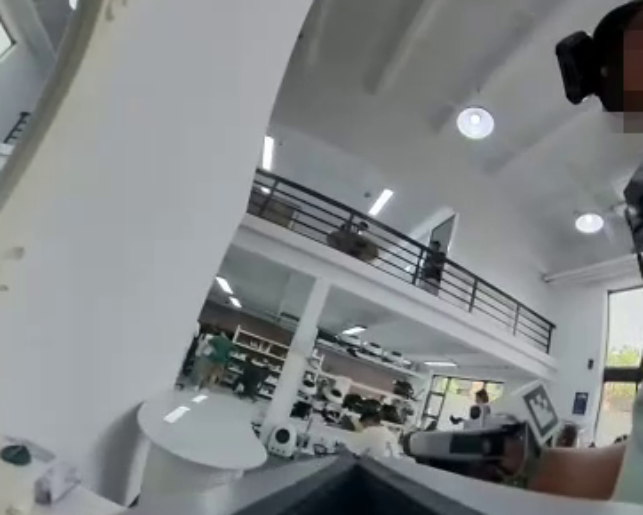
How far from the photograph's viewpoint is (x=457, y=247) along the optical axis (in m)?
4.897

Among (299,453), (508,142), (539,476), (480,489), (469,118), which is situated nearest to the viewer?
(480,489)

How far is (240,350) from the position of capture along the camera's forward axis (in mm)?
5411

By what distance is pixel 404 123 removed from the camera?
16.639 feet

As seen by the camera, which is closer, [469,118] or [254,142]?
[254,142]

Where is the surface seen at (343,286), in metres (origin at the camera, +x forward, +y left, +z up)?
(3.763, -0.310, -0.407)

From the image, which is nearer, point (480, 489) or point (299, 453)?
point (480, 489)

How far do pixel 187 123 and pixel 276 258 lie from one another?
306.8 centimetres

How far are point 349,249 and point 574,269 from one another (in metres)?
5.314

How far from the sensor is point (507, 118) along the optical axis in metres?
3.875

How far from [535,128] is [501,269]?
109.72 inches

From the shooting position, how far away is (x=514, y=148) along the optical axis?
4.217 m

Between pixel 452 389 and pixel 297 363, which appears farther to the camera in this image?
pixel 452 389

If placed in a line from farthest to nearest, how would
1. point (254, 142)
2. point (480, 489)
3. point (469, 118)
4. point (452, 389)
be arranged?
1. point (452, 389)
2. point (469, 118)
3. point (254, 142)
4. point (480, 489)

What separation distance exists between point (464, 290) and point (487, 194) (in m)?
2.461

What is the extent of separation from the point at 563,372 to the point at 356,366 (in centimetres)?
452.0

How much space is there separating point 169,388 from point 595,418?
6455mm

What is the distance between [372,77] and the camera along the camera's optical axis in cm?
478.2

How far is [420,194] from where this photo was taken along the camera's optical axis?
5498mm

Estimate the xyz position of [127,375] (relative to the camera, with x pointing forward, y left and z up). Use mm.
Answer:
(819, 730, -390)

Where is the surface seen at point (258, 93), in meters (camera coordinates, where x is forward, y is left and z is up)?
(1.154, 0.282, 0.733)

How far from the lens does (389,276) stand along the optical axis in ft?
12.601

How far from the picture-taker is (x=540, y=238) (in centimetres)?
532.1
